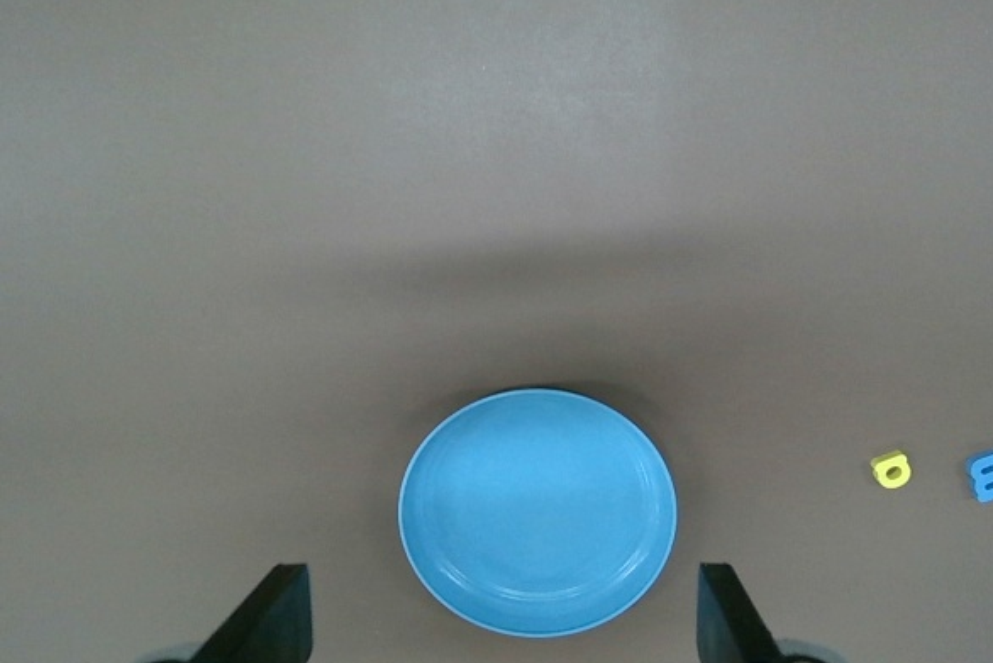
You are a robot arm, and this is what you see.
By how much should the gripper move forward to bring its tips level with the blue plate @ x=539, y=507?
Approximately 31.3 centimetres.
sideways move needed to align with the blue plate @ x=539, y=507?
Looks like 0.4 centimetres right.
